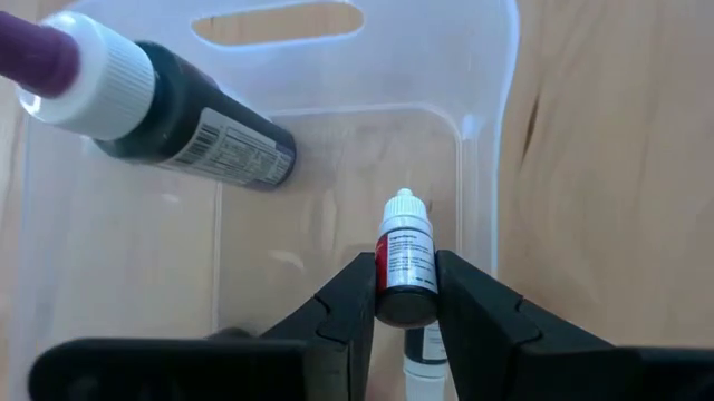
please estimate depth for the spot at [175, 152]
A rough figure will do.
About 10 cm
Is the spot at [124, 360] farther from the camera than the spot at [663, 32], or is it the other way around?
The spot at [663, 32]
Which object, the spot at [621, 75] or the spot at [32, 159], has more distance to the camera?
The spot at [32, 159]
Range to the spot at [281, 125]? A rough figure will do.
About 18 cm
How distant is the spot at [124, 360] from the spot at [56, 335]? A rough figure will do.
About 23 cm
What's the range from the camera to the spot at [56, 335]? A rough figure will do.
About 20 cm
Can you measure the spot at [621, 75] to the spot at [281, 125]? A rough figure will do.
About 15 cm
